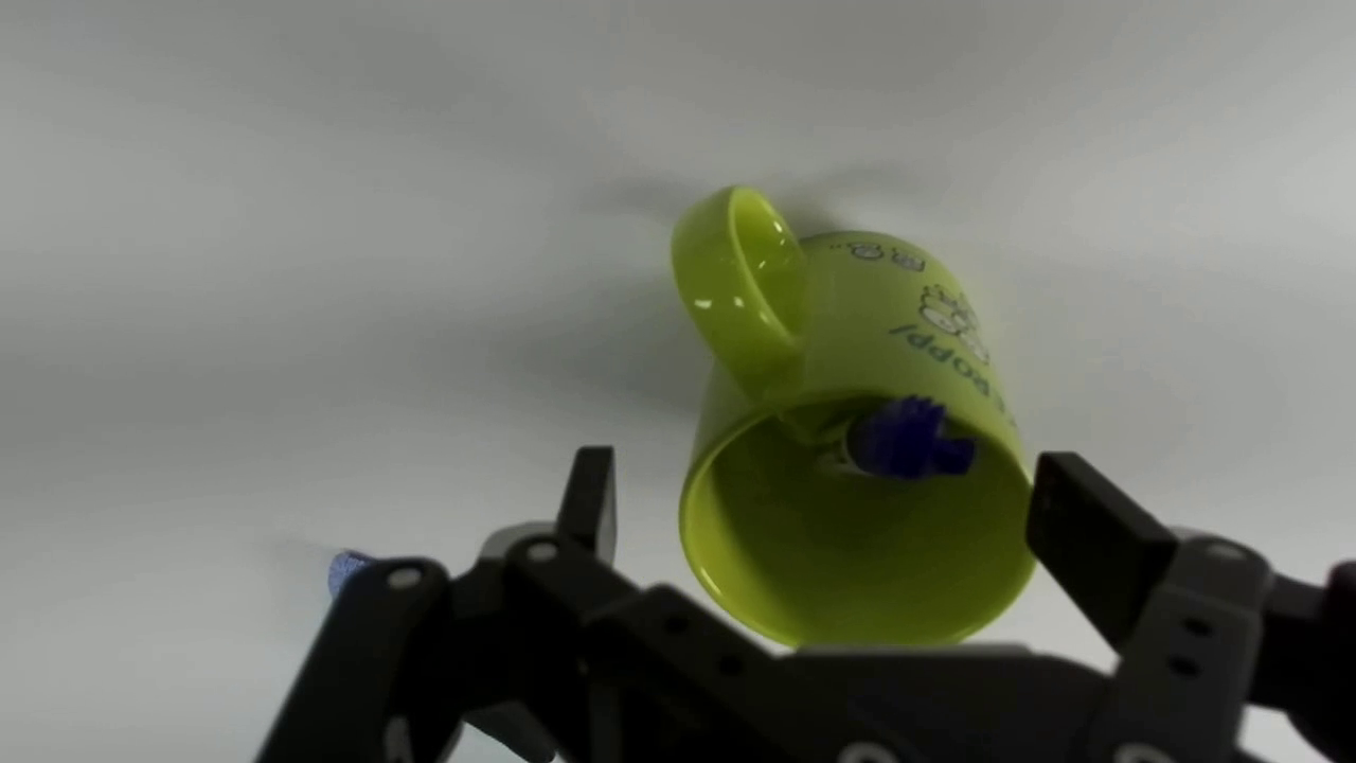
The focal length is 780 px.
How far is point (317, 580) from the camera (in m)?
0.390
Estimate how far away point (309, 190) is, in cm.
27.0
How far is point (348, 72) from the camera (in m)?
0.246
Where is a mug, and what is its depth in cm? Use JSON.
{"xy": [846, 329], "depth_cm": 19.0}
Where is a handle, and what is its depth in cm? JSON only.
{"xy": [720, 298], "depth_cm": 17.9}
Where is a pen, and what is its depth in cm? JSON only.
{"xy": [906, 437], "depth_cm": 15.0}
